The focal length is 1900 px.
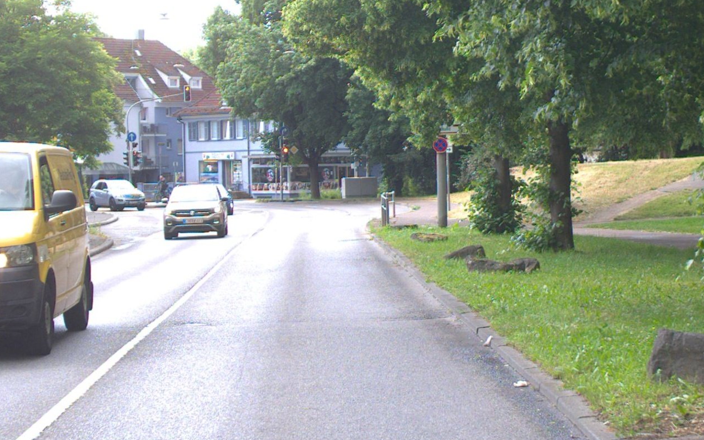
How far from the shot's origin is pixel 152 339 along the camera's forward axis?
18.7m

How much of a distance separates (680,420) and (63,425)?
153 inches

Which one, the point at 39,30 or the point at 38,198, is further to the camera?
the point at 39,30

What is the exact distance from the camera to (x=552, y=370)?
14.8 metres

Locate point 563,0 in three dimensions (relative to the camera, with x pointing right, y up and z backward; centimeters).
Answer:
(184, 190, -1660)

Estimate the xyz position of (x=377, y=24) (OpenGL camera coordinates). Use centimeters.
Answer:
(41, 314, -3072)

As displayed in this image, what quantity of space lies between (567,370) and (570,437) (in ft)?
9.48

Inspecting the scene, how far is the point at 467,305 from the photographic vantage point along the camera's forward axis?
22.0 meters

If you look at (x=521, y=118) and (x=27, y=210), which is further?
(x=521, y=118)

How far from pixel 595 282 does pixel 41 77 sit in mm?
28030

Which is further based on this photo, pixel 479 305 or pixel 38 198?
pixel 479 305

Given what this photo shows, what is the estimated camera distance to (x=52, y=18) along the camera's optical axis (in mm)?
50149

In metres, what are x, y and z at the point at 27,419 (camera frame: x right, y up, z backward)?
(-2.13, -1.30, -12.46)

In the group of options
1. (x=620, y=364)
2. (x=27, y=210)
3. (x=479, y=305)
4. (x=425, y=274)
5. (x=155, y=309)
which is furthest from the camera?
(x=425, y=274)

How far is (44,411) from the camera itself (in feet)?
42.0

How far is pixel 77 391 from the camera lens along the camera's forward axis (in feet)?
46.2

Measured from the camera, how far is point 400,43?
32230mm

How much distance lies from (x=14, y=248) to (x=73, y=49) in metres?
32.5

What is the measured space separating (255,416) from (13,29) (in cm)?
3840

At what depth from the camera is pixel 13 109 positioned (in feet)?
161

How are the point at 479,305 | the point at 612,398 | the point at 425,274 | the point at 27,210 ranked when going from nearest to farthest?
the point at 612,398 < the point at 27,210 < the point at 479,305 < the point at 425,274

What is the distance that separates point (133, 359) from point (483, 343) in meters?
3.47

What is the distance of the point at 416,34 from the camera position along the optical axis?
3041 cm
